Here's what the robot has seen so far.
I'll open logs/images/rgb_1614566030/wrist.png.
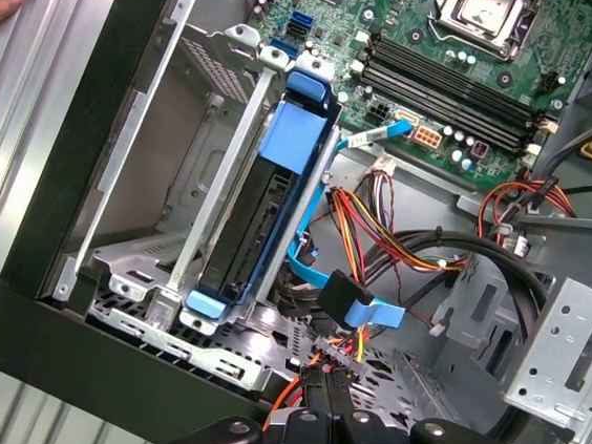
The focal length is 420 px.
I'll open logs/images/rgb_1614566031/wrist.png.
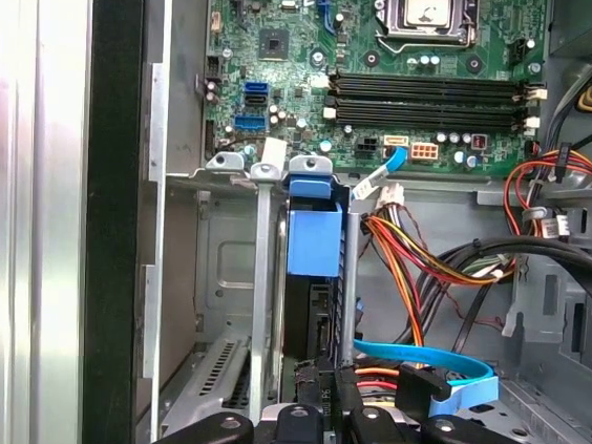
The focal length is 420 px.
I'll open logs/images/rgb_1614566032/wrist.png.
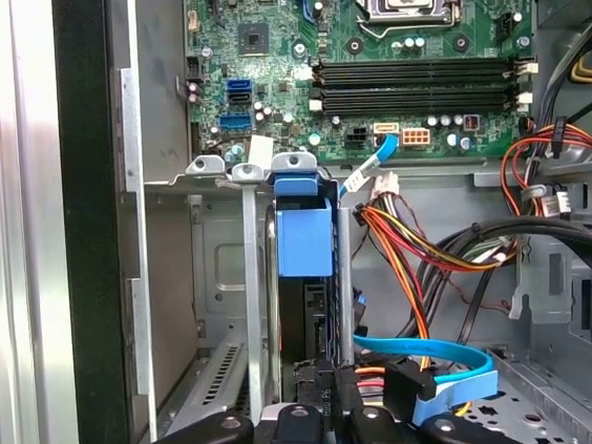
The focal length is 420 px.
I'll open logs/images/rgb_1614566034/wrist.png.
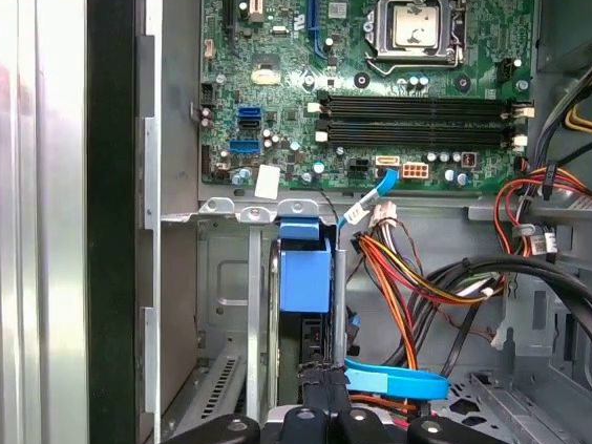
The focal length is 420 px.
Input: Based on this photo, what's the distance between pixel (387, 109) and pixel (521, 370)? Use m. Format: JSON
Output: {"value_m": 0.226}
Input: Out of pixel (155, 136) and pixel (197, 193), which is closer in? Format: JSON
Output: {"value": "pixel (155, 136)"}
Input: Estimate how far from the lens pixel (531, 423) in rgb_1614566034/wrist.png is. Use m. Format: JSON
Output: {"value_m": 0.271}
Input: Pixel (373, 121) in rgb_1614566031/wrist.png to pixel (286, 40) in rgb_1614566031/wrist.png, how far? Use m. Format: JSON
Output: {"value_m": 0.089}
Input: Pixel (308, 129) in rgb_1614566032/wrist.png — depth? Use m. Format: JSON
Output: {"value_m": 0.304}
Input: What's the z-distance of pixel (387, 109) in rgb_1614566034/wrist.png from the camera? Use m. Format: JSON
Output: {"value_m": 0.312}
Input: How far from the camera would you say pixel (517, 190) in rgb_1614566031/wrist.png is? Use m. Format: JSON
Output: {"value_m": 0.295}
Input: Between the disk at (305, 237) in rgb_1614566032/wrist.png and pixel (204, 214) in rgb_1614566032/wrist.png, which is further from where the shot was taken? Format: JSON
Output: {"value": "pixel (204, 214) in rgb_1614566032/wrist.png"}
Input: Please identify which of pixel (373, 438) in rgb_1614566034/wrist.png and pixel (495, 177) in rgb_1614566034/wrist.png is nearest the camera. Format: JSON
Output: {"value": "pixel (373, 438) in rgb_1614566034/wrist.png"}
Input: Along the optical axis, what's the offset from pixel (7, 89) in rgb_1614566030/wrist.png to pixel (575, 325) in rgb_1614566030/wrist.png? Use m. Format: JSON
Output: {"value_m": -0.165}
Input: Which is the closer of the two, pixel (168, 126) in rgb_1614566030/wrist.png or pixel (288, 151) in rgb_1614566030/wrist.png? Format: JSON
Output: {"value": "pixel (288, 151) in rgb_1614566030/wrist.png"}
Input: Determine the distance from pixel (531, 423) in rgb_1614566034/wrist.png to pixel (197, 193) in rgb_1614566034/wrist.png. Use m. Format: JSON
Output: {"value_m": 0.285}
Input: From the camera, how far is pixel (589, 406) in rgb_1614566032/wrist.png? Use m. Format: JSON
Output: {"value_m": 0.240}
